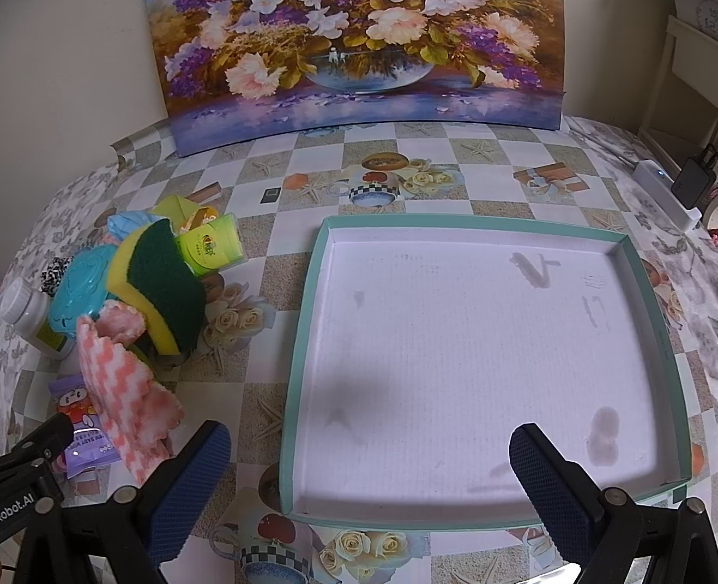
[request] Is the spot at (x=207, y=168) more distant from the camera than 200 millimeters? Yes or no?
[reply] yes
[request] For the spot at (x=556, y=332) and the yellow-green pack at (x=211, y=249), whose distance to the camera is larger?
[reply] The yellow-green pack at (x=211, y=249) lies farther out.
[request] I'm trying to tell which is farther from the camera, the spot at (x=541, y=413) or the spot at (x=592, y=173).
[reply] Farther: the spot at (x=592, y=173)
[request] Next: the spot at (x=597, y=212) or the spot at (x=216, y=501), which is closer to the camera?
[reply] The closer one is the spot at (x=216, y=501).
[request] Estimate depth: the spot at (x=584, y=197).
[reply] About 315 millimeters.
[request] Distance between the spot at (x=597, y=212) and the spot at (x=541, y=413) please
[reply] It's about 252 millimeters.
